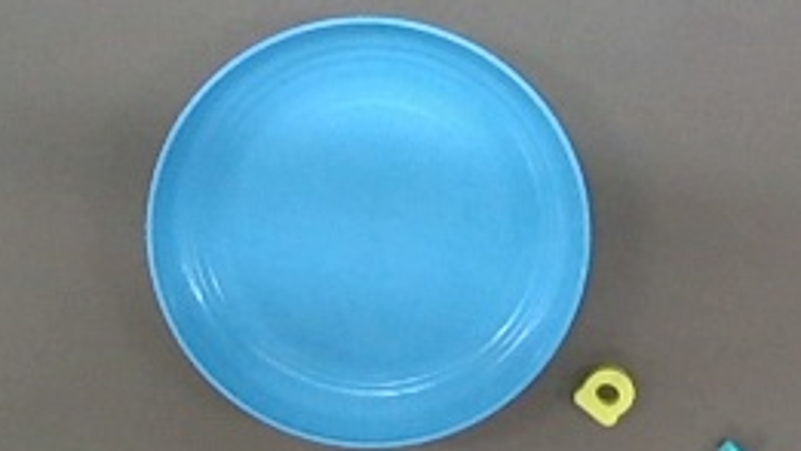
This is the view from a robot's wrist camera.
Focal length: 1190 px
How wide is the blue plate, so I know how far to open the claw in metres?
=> 0.197
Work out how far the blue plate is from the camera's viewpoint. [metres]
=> 0.549
